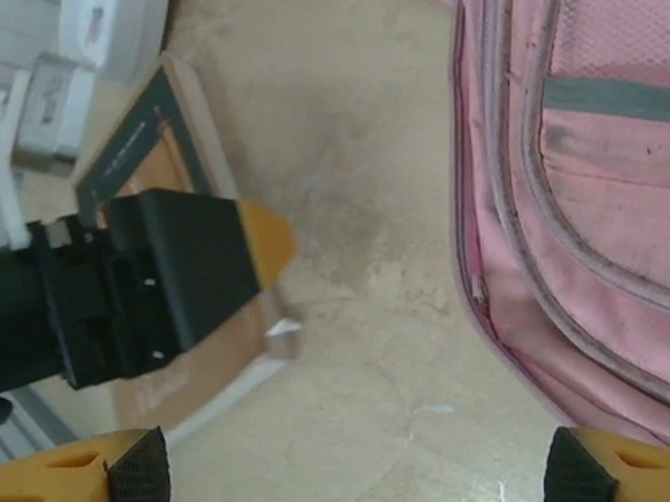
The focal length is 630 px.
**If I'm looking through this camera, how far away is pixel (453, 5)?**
27.3 centimetres

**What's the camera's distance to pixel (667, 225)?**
15.6 centimetres

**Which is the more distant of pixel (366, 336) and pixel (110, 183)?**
Pixel (110, 183)

